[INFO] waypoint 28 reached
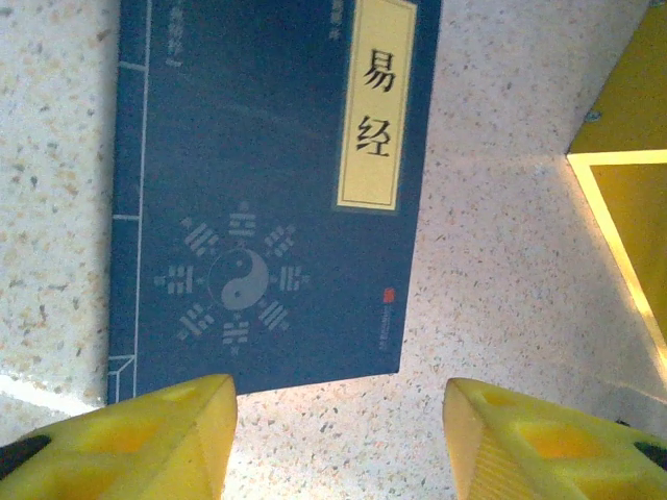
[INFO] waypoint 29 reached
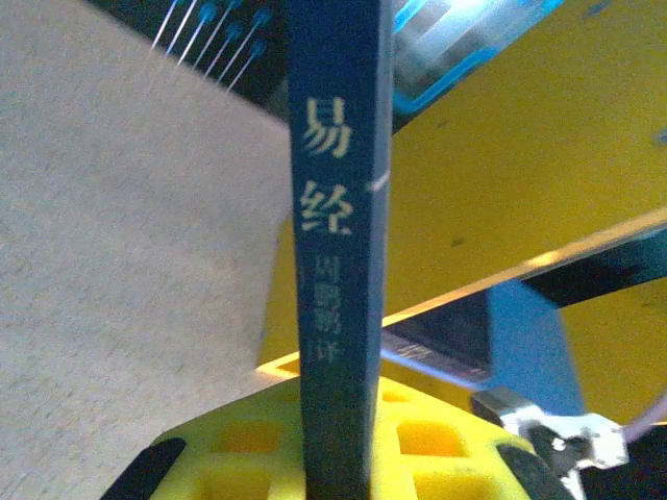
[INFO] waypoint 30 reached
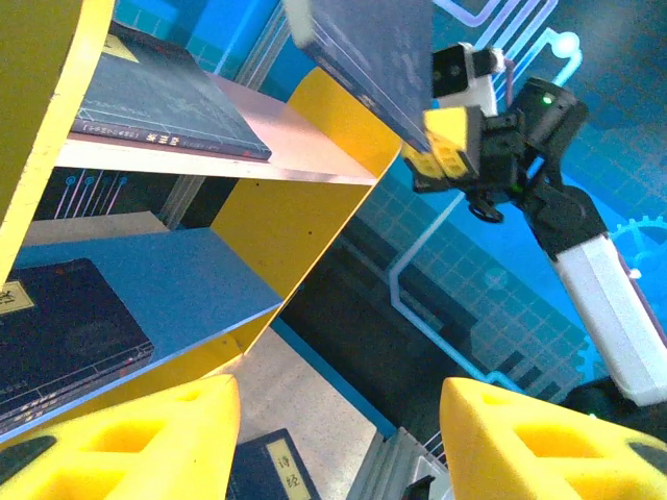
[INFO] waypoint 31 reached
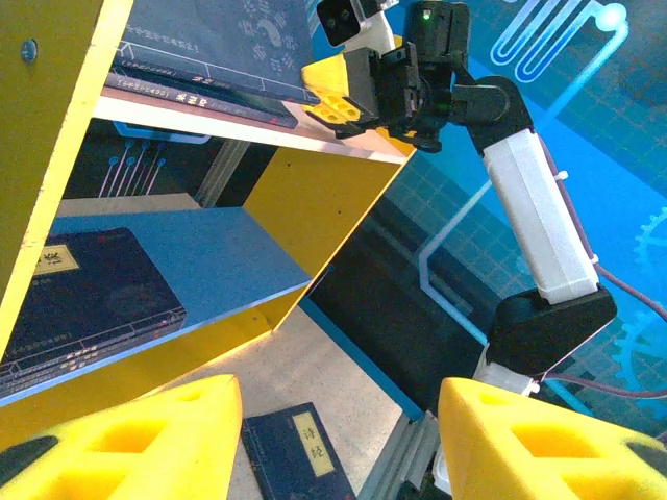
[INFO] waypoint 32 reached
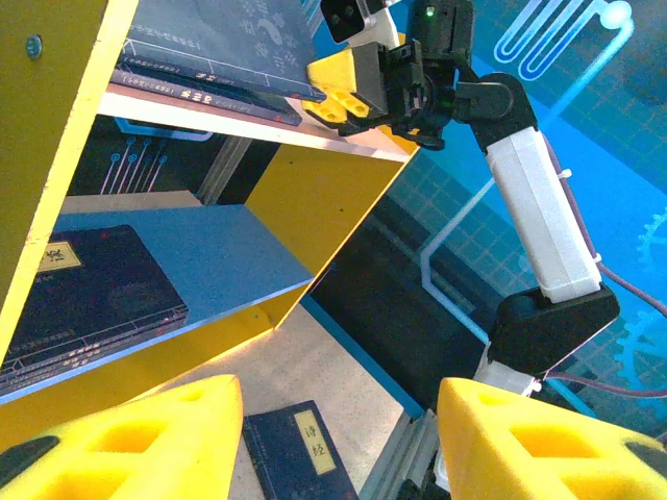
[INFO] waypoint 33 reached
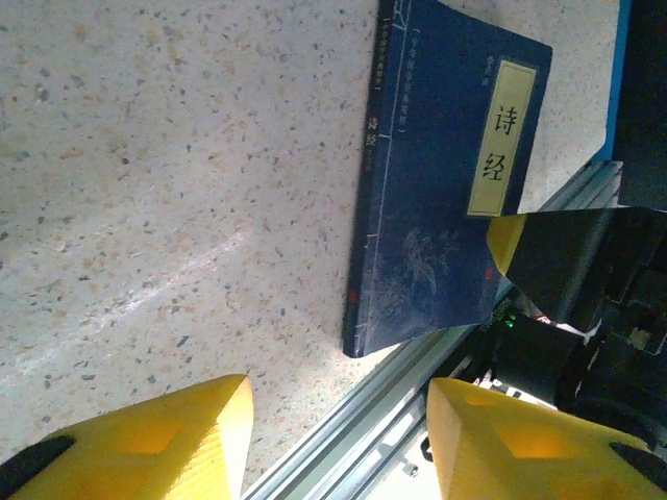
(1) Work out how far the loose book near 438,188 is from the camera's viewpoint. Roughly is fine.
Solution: 229mm
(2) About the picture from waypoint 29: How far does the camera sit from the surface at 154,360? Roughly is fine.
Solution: 382mm
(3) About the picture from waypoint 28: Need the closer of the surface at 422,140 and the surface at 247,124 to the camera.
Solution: The surface at 247,124
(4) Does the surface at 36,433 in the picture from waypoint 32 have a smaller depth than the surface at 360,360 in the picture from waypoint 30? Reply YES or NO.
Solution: YES
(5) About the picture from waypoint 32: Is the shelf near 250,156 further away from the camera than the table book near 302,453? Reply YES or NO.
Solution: YES
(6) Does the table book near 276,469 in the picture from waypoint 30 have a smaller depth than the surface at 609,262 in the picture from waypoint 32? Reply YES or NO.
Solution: YES
